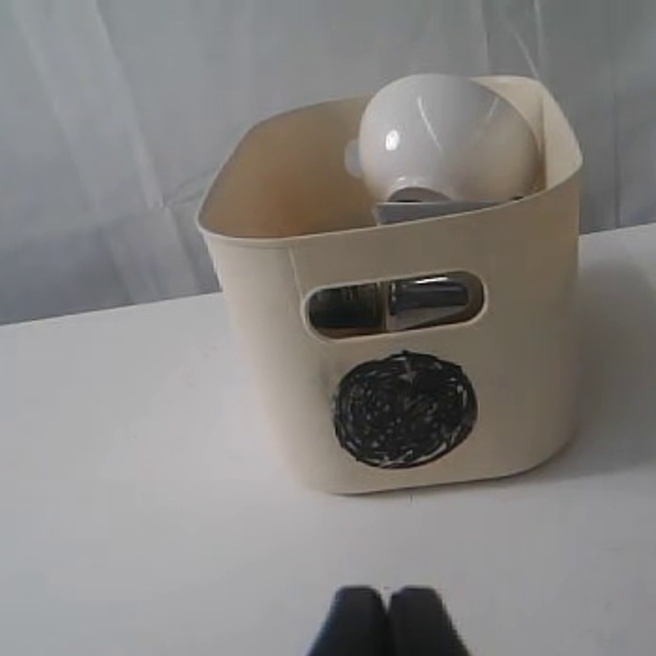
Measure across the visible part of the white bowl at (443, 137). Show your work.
Actual size ≈ 10.3 cm
Opposite edges: (358, 138), (535, 138)
Size in the image = 535 − 358 = 177 px
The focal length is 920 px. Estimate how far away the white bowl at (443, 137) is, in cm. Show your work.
Depth = focal length × actual size / size in the image = 920 × 10.3 / 177 = 53.5 cm
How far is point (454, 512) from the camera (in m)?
0.438
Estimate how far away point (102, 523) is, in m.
0.480
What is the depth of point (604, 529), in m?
0.411
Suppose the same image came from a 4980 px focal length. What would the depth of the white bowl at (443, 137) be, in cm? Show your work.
Depth = focal length × actual size / size in the image = 4980 × 10.3 / 177 = 289.8 cm
